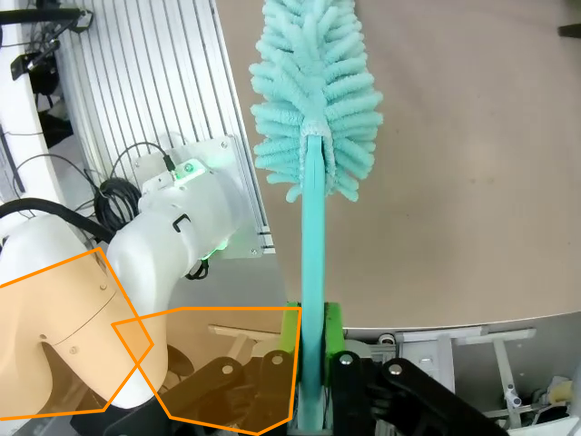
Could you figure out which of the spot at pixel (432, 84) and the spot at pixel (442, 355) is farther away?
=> The spot at pixel (442, 355).
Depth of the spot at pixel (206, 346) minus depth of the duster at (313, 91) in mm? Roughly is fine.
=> 1909 mm.
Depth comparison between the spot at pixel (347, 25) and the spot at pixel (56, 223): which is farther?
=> The spot at pixel (56, 223).
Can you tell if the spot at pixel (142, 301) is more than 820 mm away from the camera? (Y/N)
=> N.
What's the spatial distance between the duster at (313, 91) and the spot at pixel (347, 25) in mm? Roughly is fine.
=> 48 mm.
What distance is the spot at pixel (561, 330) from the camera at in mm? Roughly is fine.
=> 1304 mm.
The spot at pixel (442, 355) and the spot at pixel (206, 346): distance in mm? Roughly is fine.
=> 1469 mm.
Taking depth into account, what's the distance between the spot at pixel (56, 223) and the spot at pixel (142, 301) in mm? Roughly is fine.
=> 142 mm.
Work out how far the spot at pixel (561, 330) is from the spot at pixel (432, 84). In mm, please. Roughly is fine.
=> 1851 mm.
